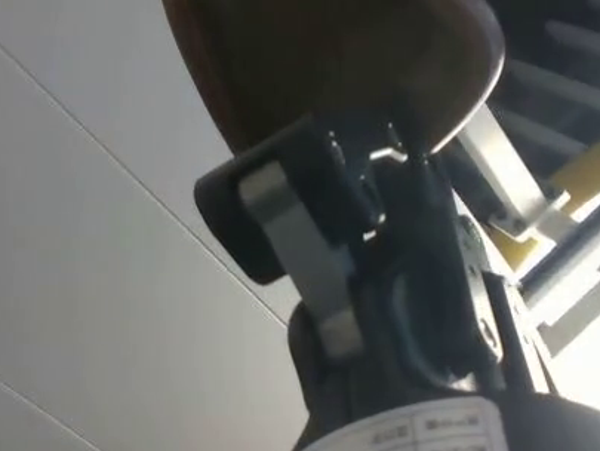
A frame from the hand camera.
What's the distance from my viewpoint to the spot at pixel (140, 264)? 4.9ft from the camera.
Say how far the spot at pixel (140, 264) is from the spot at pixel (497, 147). Close to 2.6ft.
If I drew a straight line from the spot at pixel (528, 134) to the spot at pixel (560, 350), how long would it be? 4.3ft
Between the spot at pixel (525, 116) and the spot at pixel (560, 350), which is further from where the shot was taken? It would be the spot at pixel (525, 116).
